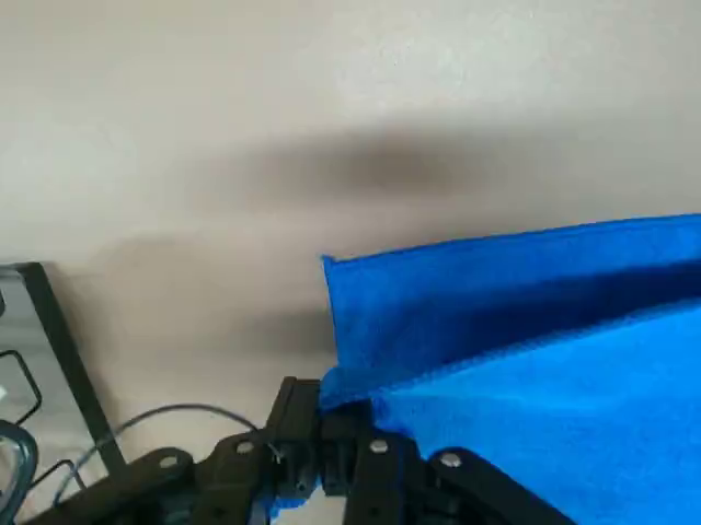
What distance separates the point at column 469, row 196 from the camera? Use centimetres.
About 20.1 centimetres from the camera.

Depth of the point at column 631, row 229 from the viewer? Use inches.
It's about 7.6 inches away.

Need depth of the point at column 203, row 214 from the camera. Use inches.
Looks like 8.9 inches.

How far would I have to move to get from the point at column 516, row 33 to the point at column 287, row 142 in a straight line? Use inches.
4.4 inches

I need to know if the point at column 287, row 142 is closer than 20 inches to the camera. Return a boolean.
true

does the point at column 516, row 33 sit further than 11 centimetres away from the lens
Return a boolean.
true

